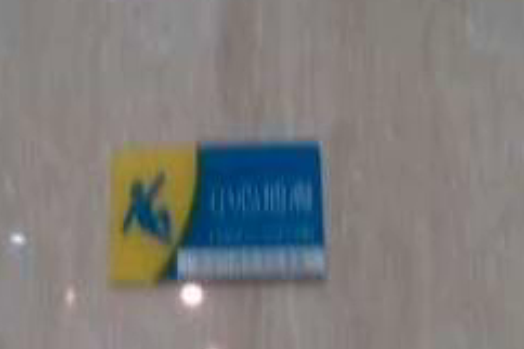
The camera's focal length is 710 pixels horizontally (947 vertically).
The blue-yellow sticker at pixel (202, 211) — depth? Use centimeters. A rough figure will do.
41 cm
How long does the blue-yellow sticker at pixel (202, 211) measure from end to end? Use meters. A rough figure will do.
0.12 m
